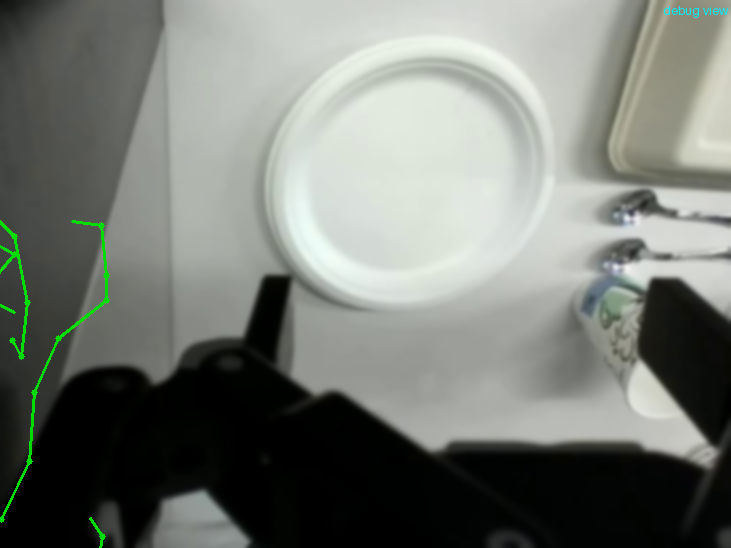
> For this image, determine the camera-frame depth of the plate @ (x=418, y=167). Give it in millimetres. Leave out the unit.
494
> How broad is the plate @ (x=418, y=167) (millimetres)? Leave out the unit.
222
